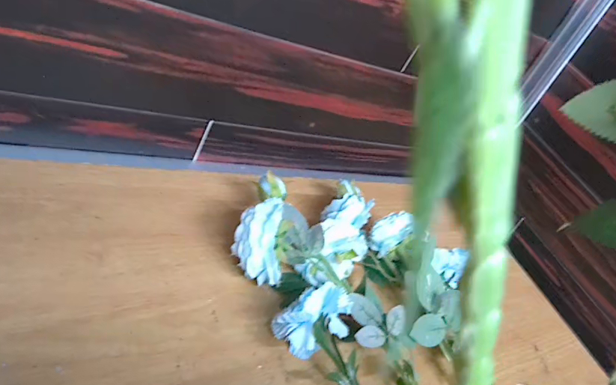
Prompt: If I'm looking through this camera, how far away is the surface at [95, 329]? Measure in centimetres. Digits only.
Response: 39.1

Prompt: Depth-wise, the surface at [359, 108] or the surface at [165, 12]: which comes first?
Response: surface at [165, 12]

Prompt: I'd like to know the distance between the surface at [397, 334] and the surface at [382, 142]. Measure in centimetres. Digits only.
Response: 33.5

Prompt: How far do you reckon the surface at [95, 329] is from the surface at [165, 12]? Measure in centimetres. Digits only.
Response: 25.8

